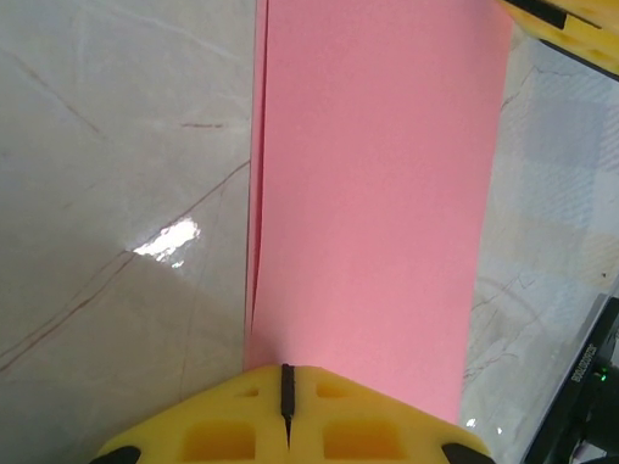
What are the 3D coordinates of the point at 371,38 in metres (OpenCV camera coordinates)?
(0.012, -0.036, 0.089)

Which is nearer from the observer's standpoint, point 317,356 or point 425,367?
point 317,356

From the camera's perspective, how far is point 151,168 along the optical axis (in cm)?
6.2

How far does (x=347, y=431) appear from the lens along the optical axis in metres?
0.071

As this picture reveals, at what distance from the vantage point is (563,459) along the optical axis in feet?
1.209

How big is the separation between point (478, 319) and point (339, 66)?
4.96 inches

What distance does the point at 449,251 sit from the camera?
0.468 feet

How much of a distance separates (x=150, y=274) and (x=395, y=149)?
62 mm

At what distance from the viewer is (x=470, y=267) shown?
0.159 m

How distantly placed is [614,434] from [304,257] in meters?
0.371

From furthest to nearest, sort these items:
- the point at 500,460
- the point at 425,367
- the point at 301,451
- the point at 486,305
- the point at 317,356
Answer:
1. the point at 500,460
2. the point at 486,305
3. the point at 425,367
4. the point at 317,356
5. the point at 301,451

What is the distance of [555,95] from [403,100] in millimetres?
106

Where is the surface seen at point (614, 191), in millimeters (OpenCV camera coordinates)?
(201, -27, 323)

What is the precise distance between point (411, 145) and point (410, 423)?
0.063 m

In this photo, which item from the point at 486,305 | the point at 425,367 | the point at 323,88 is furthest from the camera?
the point at 486,305

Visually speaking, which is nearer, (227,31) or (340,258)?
(227,31)

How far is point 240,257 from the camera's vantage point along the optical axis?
0.079m

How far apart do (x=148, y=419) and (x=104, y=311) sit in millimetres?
21

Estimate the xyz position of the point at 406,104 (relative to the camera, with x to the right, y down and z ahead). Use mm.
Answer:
(21, -28, 104)

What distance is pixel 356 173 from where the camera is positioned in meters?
0.097

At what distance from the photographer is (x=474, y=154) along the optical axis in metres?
0.138

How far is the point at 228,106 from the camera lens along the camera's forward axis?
0.225ft

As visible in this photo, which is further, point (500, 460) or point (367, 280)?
point (500, 460)
